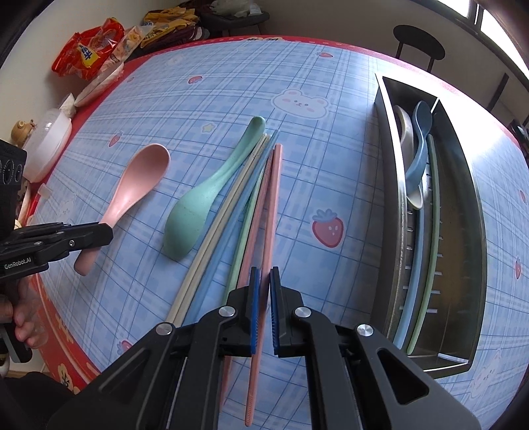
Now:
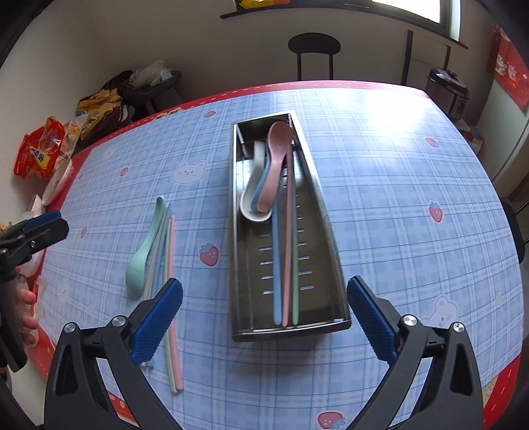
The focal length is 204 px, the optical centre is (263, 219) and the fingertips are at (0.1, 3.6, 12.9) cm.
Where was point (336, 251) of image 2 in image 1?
[485, 282]
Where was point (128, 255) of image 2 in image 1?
[178, 186]
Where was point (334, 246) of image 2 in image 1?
[485, 277]
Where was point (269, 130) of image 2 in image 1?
[416, 105]
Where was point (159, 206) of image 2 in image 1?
[255, 128]
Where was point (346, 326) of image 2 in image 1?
[467, 368]
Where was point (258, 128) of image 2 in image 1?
[396, 95]
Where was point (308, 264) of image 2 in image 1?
[438, 282]
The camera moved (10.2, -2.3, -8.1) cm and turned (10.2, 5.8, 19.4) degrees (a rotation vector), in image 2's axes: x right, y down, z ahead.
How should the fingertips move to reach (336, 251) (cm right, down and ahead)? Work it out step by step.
Match in image 1: (485, 282)
Lens distortion: too large to triangulate
Depth ≈ 16.6 cm
Right of the camera ≈ 6.3 cm
Down from the camera ≈ 2.7 cm
Offset = (right, down, depth) - fingertips = (6.3, 2.7, 16.6) - (0.1, 3.6, 12.9) = (6.2, -0.9, 3.7) cm
If I closed now, would that point be between the fingertips? no
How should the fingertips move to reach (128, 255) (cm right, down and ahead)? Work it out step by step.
Match in image 1: (178, 186)
Lens distortion: too large to triangulate
Depth ≈ 25.5 cm
Right of the camera ≈ -20.3 cm
Down from the camera ≈ 5.4 cm
Offset = (right, down, depth) - fingertips = (-20.3, 5.4, 25.5) - (0.1, 3.6, 12.9) = (-20.4, 1.8, 12.6) cm
If I closed now, would that point be between the fingertips? no
